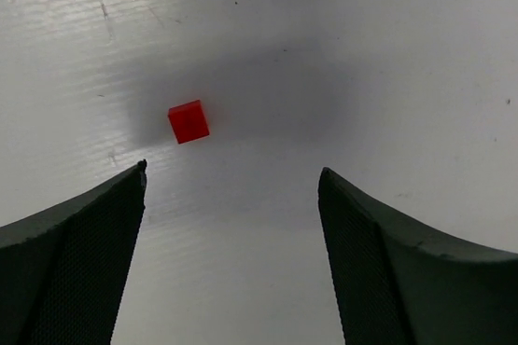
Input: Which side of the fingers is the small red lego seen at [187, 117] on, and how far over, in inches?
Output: Left 0.9 inches.
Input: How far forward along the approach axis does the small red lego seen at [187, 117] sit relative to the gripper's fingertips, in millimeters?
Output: 34 millimeters.
